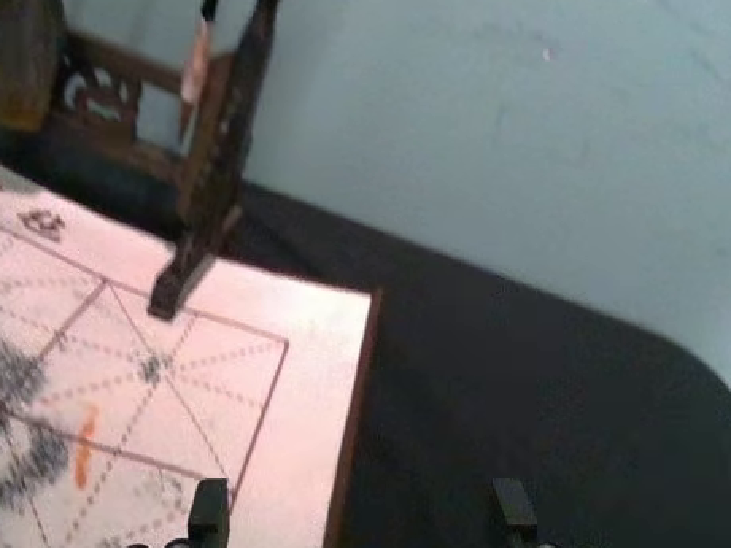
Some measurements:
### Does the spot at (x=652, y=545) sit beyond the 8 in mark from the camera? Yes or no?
yes

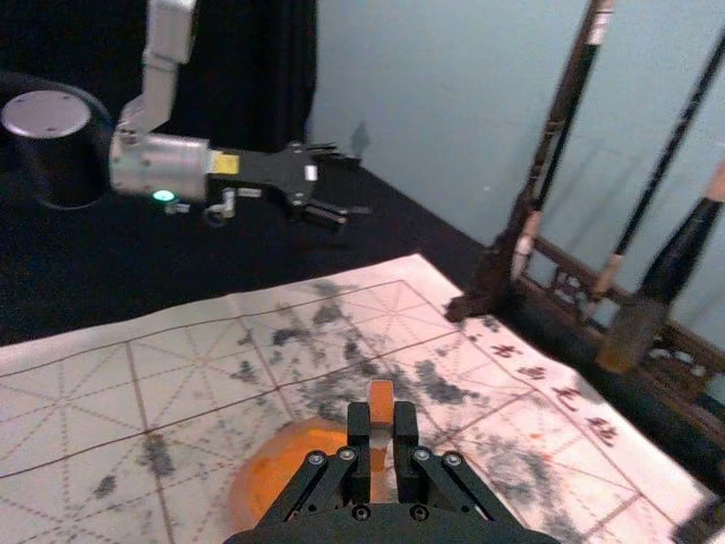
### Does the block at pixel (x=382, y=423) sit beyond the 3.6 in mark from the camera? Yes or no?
yes

